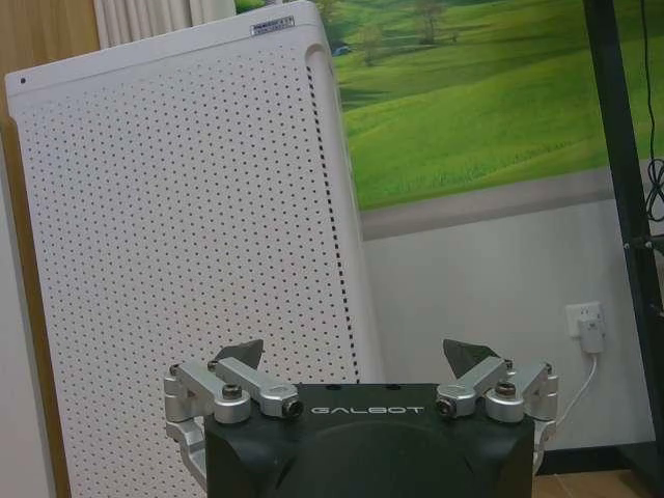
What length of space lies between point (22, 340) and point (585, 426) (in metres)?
1.292

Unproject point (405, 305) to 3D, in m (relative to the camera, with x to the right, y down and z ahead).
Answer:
(0.196, 0.140, 1.125)

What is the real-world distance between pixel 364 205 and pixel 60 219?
707 mm

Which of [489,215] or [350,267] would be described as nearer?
[350,267]

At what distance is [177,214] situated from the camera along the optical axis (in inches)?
25.87

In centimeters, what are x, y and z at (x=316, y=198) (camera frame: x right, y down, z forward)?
(-2.5, -8.5, 62.4)

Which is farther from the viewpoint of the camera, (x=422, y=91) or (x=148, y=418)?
(x=422, y=91)

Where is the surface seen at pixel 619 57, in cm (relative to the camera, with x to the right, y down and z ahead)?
(63.5, -43.7, 90.1)

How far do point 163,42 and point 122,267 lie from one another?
1.216ft

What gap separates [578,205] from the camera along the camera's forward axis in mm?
1052

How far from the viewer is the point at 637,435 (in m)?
1.035

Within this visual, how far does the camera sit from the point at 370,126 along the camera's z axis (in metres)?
1.131

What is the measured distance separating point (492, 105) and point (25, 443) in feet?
4.171

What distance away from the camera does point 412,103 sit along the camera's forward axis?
3.654ft

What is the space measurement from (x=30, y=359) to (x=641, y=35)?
154.0cm

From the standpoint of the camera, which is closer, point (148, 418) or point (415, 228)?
point (148, 418)

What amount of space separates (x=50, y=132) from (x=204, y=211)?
12.23 inches

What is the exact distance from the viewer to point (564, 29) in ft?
3.452

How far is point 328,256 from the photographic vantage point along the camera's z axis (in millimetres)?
623

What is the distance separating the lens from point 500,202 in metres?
1.081

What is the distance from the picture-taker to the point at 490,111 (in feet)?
3.552
